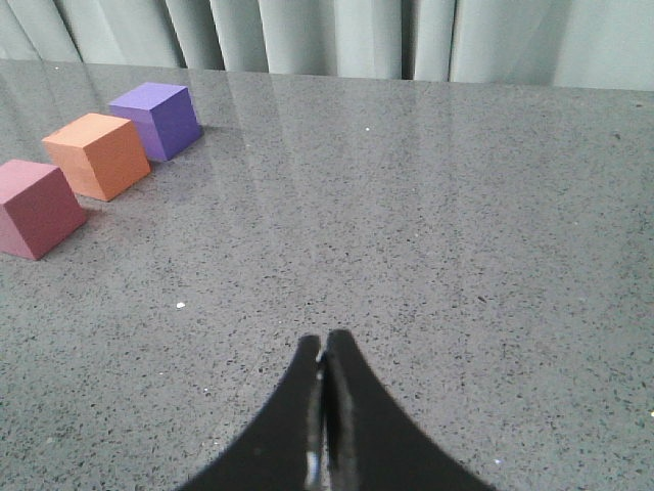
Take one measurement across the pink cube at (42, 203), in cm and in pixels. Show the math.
Real span ≈ 7.9 cm
Edges: (42, 164), (42, 256)
Apparent span = 256 − 164 = 92 px
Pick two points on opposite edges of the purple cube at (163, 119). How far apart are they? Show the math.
Real span ≈ 8.1 cm
Edges: (140, 86), (183, 148)
Apparent span = √((183 − 140)² + (148 − 86)²) = 75 px
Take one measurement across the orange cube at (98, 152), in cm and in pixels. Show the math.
Real span ≈ 8.4 cm
Edges: (79, 118), (121, 191)
Apparent span = √((121 − 79)² + (191 − 118)²) = 84 px
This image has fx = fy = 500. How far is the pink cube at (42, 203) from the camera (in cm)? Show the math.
Distance from the camera = focal length × real span ÷ apparent span = 500 × 7.9 ÷ 92 = 42.9 cm
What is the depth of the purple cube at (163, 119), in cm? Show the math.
Distance from the camera = focal length × real span ÷ apparent span = 500 × 8.1 ÷ 75 = 54.0 cm
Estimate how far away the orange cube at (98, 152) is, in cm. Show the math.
Distance from the camera = focal length × real span ÷ apparent span = 500 × 8.4 ÷ 84 = 50.0 cm
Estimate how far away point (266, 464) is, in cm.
6.6
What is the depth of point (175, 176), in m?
0.52
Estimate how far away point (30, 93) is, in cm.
75.7
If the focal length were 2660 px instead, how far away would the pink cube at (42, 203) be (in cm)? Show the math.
Distance from the camera = focal length × real span ÷ apparent span = 2660 × 7.9 ÷ 92 = 228.4 cm
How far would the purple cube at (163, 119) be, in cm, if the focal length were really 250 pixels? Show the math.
Distance from the camera = focal length × real span ÷ apparent span = 250 × 8.1 ÷ 75 = 27.0 cm
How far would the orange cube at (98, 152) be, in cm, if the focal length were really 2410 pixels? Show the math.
Distance from the camera = focal length × real span ÷ apparent span = 2410 × 8.4 ÷ 84 = 241.0 cm
